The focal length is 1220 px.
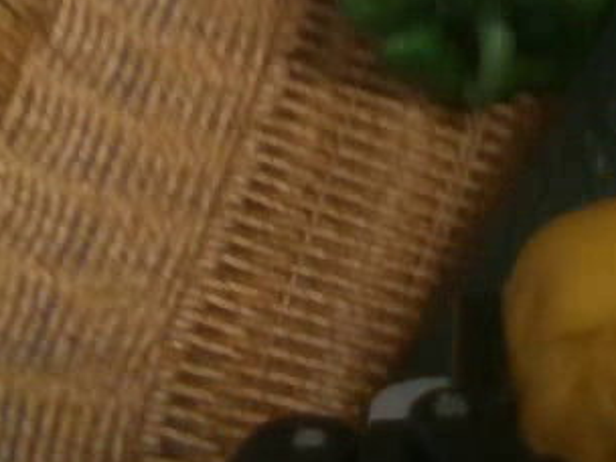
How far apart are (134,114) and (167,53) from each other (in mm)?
17

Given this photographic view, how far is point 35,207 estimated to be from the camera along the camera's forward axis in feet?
0.939

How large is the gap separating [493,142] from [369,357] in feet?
0.188

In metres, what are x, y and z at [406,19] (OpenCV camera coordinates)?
(0.021, -0.046, 0.265)

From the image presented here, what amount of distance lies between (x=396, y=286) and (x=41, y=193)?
0.083m

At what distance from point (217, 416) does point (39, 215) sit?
0.061 meters

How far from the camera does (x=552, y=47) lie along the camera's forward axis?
26.6 cm

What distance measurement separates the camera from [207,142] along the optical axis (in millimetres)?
296

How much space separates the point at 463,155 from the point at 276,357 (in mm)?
64

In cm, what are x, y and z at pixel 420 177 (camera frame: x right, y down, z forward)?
(2.6, -1.3, 28.7)

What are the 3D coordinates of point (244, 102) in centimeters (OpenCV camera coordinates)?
(-1.5, -3.1, 29.7)

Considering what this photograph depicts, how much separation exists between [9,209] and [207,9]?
2.59 inches

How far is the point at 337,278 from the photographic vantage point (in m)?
0.287

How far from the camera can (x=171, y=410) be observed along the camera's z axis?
11.34 inches

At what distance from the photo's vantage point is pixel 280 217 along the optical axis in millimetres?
292

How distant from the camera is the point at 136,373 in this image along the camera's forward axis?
288mm

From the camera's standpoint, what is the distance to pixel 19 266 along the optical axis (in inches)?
11.20

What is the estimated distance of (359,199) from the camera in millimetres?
289
